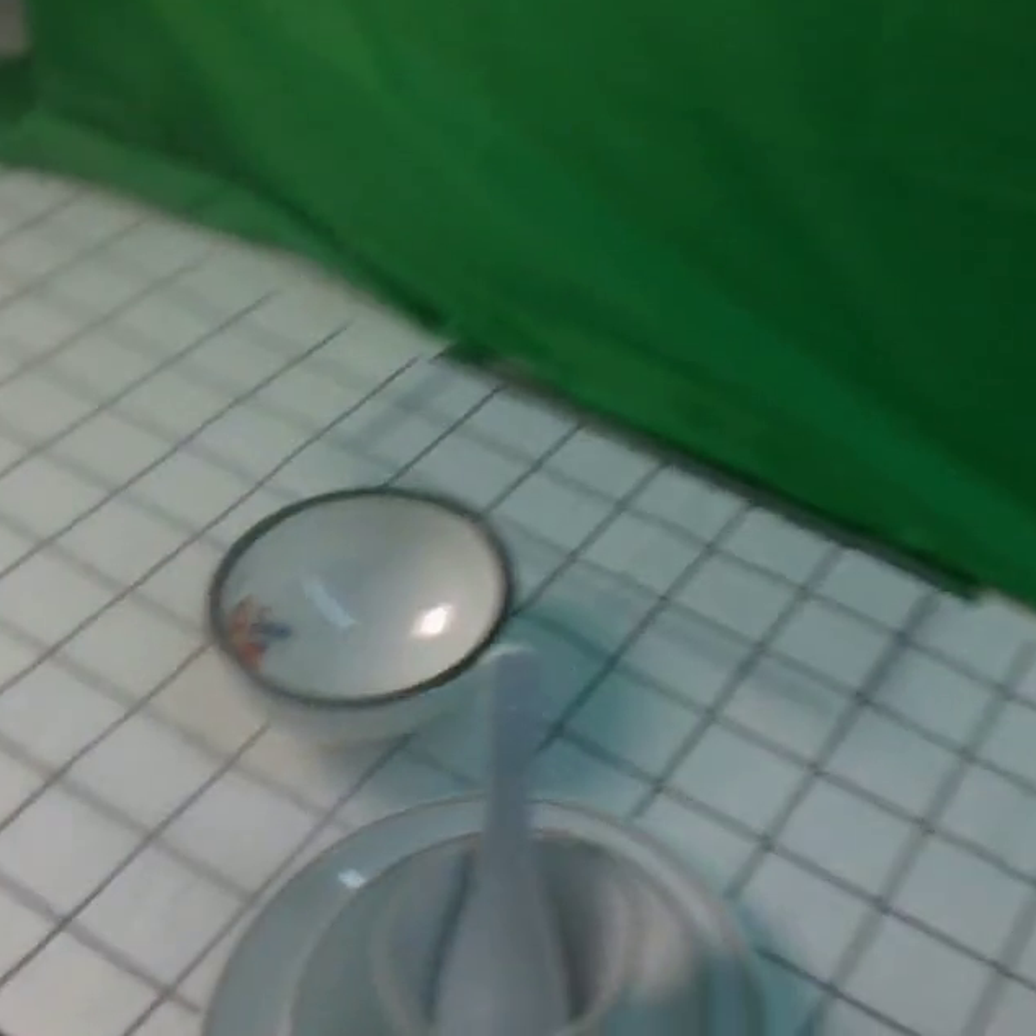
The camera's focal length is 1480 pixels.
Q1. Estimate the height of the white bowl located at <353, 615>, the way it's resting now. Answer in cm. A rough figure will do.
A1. 5

